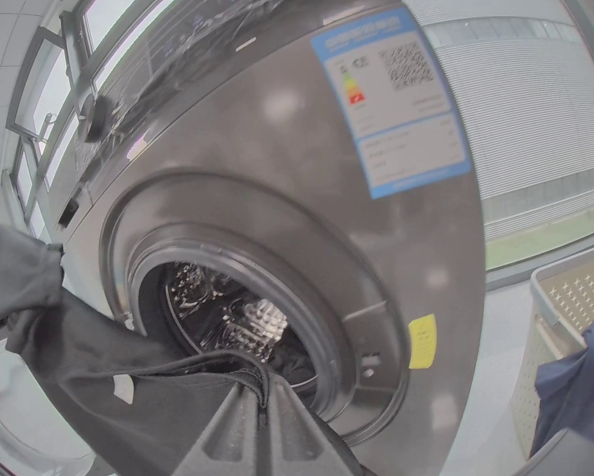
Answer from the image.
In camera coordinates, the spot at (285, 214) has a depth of 16.5 centimetres.
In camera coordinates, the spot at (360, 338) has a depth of 18.1 centimetres.
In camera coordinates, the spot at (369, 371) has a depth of 18.8 centimetres.
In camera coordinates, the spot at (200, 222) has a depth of 19.1 centimetres.
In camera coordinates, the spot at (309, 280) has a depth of 17.9 centimetres.
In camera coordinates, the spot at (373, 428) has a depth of 20.6 centimetres.
